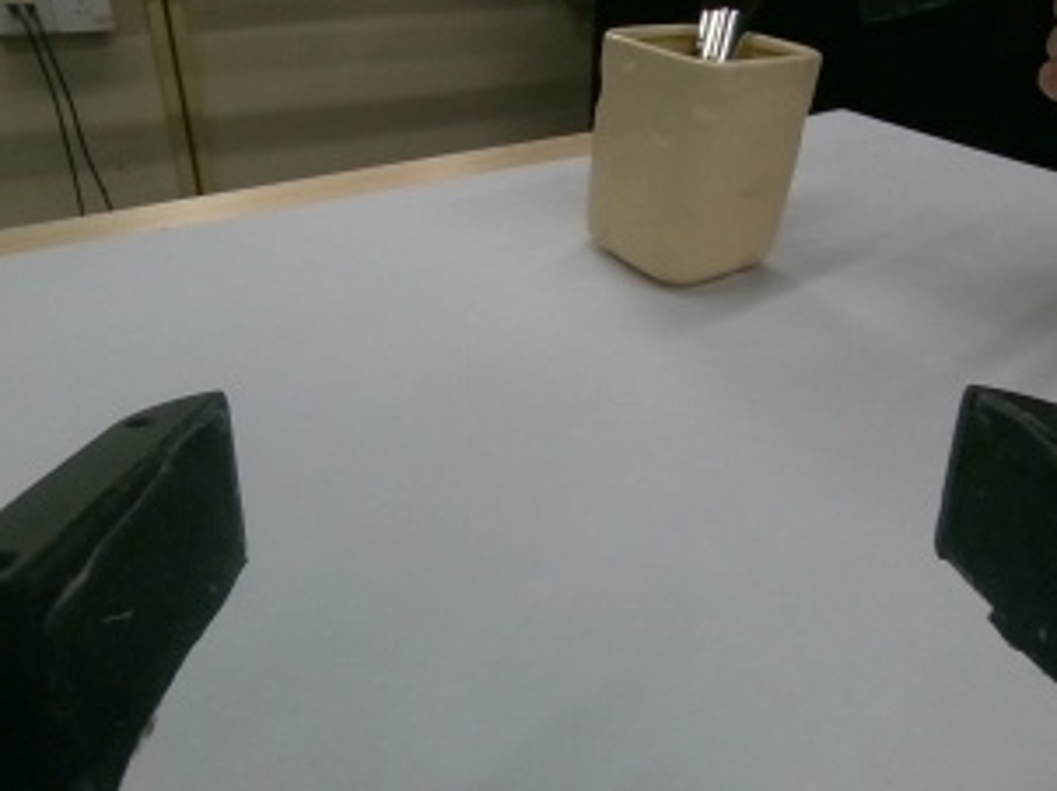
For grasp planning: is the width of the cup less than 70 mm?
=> no
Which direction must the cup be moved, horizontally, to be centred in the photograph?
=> left
